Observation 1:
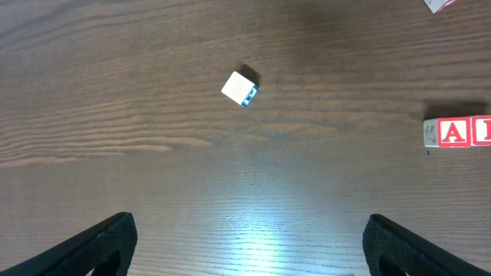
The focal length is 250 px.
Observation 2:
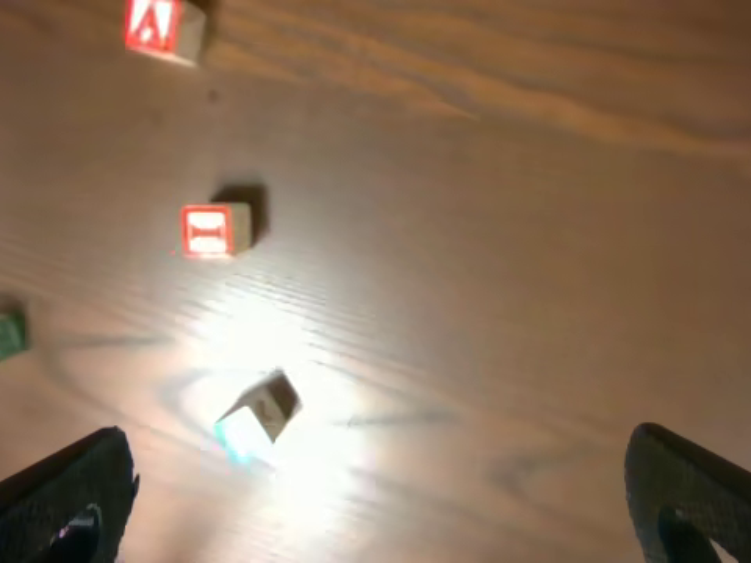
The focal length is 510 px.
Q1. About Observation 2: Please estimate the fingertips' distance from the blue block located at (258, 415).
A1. The blue block located at (258, 415) is 24.1 centimetres away.

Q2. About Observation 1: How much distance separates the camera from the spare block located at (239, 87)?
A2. 29.6 centimetres from the camera.

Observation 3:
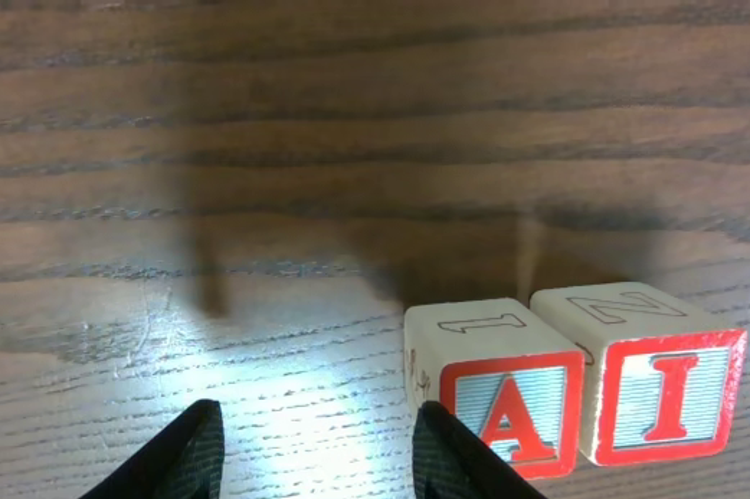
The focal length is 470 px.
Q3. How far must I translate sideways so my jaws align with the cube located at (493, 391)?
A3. Close to 3.7 centimetres to the right.

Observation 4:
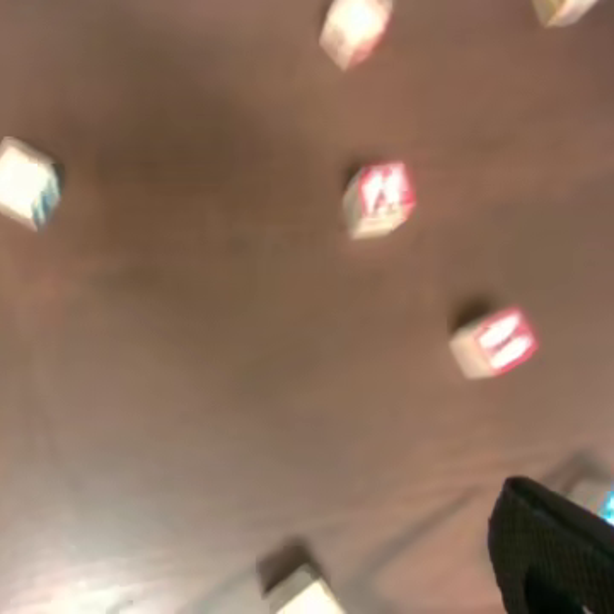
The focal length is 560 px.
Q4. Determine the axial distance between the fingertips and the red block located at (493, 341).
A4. Something like 22.0 centimetres.

